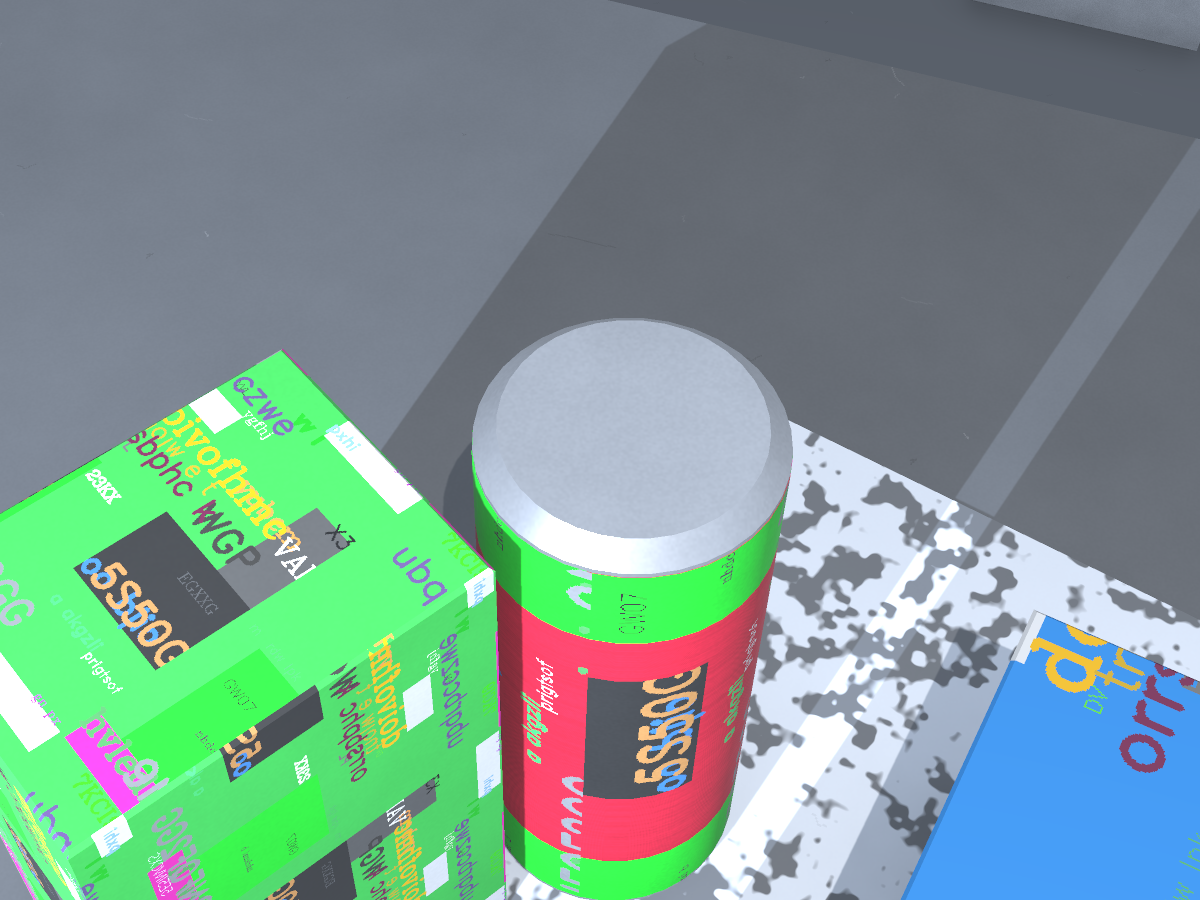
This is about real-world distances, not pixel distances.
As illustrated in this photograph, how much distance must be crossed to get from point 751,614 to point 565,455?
4.7 centimetres

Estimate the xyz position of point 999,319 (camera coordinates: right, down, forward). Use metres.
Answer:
(0.106, -0.035, 0.504)

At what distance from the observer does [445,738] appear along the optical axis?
326mm

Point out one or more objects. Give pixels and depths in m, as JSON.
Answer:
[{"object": "can", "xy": [626, 592], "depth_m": 0.301}]

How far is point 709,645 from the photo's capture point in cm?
32.2

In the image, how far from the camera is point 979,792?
338mm

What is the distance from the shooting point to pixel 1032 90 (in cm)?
158.4

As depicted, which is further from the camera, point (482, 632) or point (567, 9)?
point (567, 9)

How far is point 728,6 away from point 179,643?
142.3 cm

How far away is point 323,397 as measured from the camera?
31.6 cm

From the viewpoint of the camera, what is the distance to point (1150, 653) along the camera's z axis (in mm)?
443

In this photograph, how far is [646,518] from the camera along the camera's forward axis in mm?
299

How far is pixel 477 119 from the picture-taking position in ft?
1.787

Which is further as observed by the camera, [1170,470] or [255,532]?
[1170,470]

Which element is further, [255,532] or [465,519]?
[465,519]

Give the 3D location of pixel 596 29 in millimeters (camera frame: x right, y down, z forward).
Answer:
(-1, -126, 569)

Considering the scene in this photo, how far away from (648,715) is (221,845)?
0.079 meters

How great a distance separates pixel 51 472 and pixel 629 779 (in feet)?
0.619
